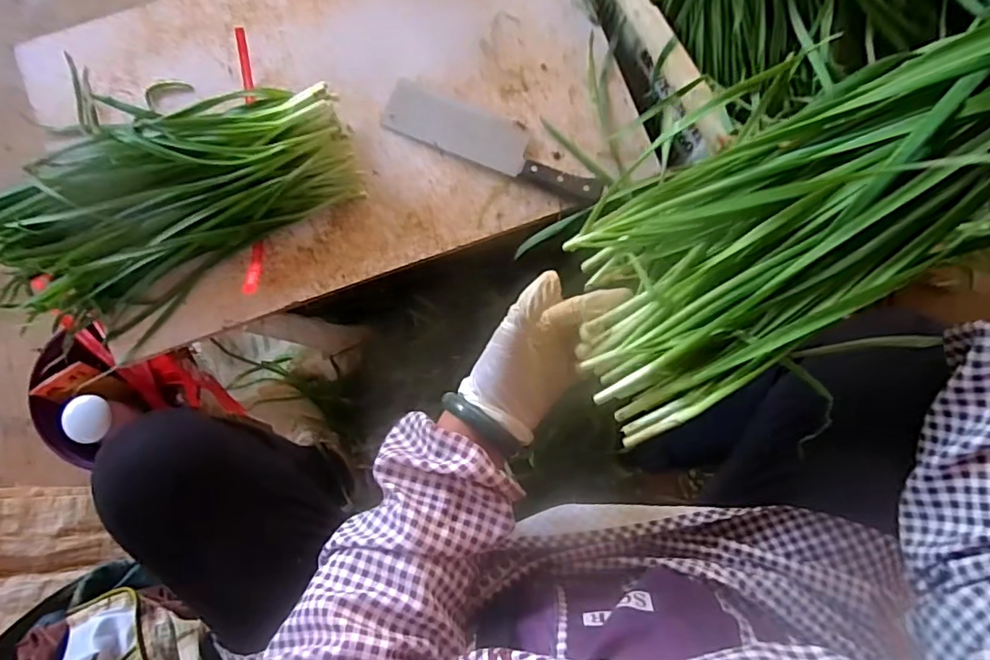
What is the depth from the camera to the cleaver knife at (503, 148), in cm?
63.7
